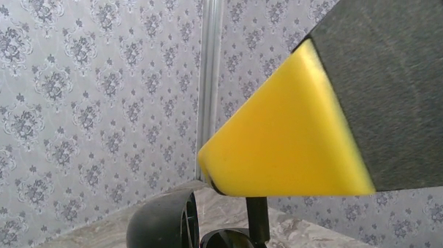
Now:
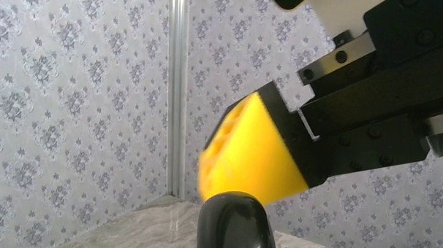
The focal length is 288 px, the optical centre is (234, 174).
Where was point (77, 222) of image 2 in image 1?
[110, 201]
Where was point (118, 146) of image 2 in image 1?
[149, 129]
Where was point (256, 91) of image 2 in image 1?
moved
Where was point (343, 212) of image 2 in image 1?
[376, 205]
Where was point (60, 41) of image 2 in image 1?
[99, 22]
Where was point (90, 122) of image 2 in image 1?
[124, 104]
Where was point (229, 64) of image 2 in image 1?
[263, 48]
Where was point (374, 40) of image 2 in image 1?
moved
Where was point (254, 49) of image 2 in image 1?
[289, 32]
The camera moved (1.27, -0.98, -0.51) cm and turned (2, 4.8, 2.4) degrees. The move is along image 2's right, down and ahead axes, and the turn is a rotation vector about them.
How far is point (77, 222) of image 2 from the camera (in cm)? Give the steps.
Match in image 1: (110, 201)
Lens distortion: small
Without the rotation = (110, 201) rotated by (-2, -4.8, -2.4) degrees = (81, 218)
Disparity in x = 81 − 77 = 4 px, too small to triangulate
Depth by eye ≈ 67.1 cm
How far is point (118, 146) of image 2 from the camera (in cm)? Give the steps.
Match in image 1: (149, 129)
Lens distortion: small
Without the rotation = (149, 129) rotated by (-2, -4.8, -2.4) degrees = (121, 142)
Disparity in y = 142 − 146 = -4 px, too small to triangulate
Depth by eye ≈ 72.9 cm
